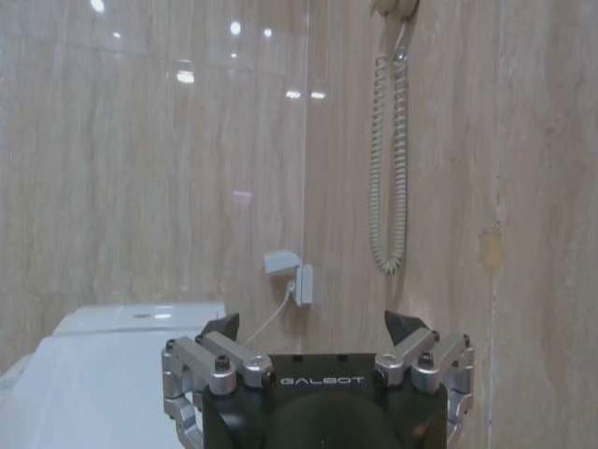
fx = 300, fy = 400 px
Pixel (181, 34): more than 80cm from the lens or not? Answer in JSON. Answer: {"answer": true}
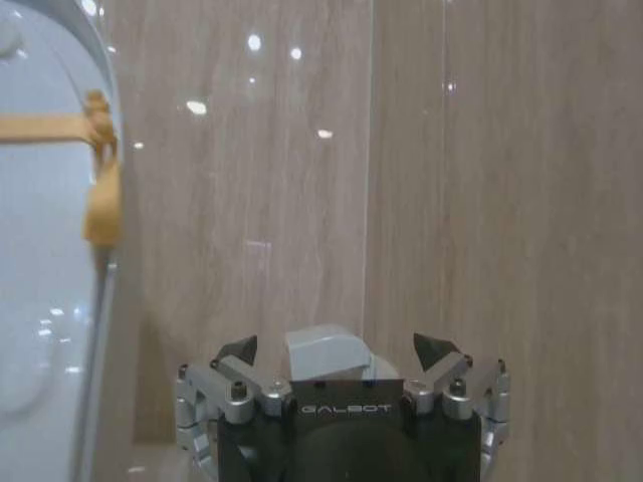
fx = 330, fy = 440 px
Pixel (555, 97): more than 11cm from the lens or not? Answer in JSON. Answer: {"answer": true}
